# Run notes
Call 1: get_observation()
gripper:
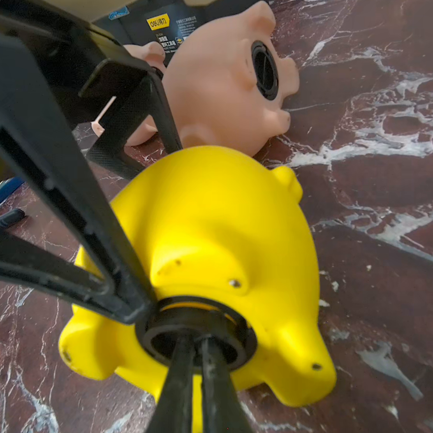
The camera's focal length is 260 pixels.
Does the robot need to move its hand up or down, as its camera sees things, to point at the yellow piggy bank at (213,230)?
up
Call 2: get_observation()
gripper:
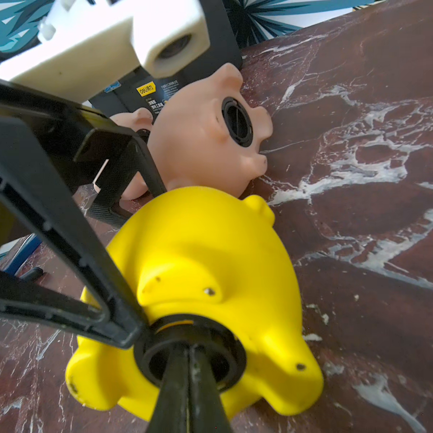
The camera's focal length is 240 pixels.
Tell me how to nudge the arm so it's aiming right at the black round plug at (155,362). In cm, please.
left 1.2, then down 0.2
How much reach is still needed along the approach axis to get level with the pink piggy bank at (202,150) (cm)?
12.7
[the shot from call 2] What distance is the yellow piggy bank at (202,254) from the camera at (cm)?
9.0
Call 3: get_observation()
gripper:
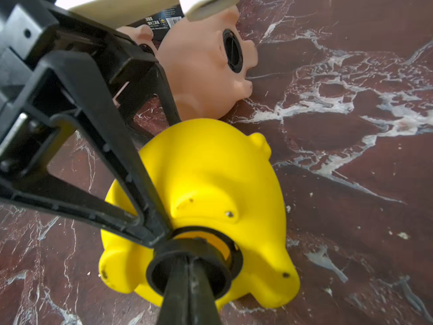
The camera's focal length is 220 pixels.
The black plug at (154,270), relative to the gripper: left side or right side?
left
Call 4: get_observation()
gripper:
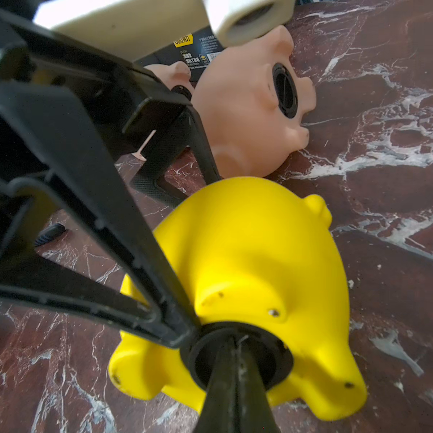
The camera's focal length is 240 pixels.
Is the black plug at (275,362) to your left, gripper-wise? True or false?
False
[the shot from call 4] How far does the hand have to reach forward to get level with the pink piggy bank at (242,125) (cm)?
13.6
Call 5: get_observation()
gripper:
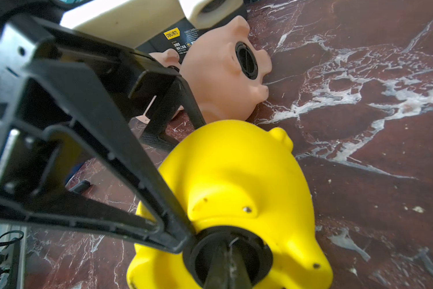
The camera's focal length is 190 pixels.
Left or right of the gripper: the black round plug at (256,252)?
right
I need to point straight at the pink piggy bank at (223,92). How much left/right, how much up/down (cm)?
left 0.4, then up 4.0
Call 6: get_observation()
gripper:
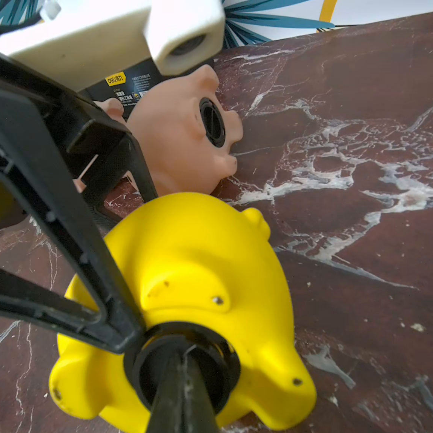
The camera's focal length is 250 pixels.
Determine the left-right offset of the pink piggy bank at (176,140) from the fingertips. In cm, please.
left 0.5
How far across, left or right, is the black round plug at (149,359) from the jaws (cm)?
left 1.1
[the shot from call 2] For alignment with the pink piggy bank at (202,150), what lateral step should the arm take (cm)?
right 1.1
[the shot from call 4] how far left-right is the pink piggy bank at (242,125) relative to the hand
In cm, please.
right 0.5
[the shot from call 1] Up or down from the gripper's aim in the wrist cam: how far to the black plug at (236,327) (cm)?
up 1.2
